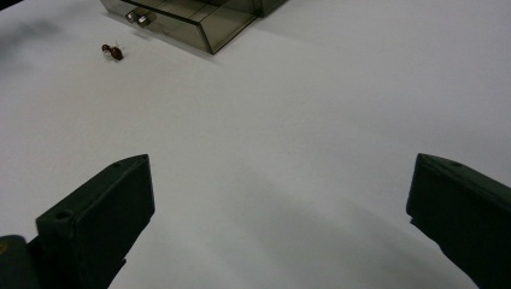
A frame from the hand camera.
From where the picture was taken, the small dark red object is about 10.1 inches away.
